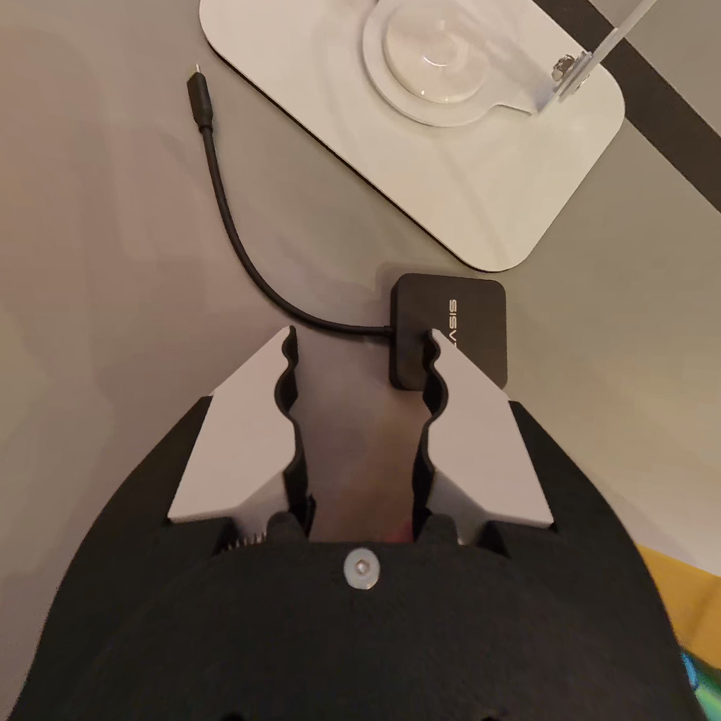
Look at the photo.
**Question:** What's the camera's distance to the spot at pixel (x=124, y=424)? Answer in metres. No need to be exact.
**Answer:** 0.14 m.

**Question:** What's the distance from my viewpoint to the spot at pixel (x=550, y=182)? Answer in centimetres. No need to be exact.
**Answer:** 18 cm.

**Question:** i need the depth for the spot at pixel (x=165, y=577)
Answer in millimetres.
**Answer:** 52 mm.

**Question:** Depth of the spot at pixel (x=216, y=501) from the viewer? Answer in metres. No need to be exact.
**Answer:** 0.06 m.

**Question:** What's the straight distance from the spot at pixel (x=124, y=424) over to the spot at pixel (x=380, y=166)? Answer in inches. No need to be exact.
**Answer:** 7 in.

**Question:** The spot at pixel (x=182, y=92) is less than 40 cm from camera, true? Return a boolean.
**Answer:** True

